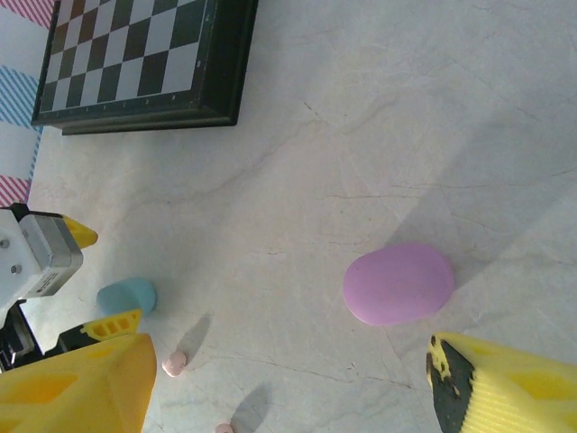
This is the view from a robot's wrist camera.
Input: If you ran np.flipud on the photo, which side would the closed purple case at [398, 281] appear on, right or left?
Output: right
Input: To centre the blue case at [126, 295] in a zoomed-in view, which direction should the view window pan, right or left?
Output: left
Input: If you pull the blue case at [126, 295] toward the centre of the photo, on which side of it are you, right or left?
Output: right
